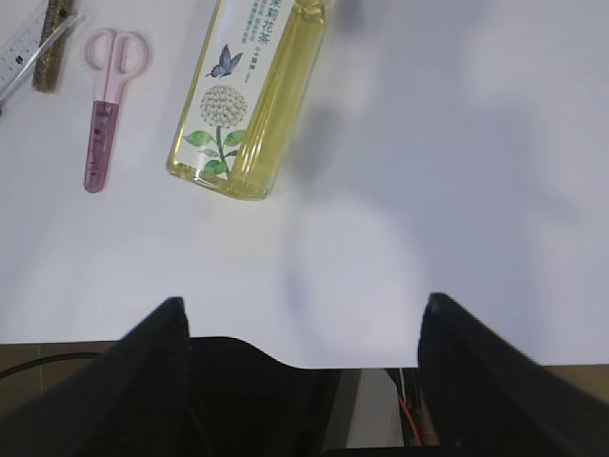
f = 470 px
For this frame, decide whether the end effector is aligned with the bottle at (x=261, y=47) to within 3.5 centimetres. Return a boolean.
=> false
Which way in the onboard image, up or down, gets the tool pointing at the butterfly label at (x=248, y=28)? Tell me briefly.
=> Up in the wrist-cam view.
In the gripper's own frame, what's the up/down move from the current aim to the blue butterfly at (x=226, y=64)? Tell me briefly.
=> About 3.8 centimetres up.
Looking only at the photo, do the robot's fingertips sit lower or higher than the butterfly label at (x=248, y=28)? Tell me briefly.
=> In the photo, the robot's fingertips appear lower than the butterfly label at (x=248, y=28).
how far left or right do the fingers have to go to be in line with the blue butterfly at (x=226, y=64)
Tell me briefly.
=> Something like 4.0 centimetres left.
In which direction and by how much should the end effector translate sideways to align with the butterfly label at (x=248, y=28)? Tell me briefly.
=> From here, 2.7 centimetres left.
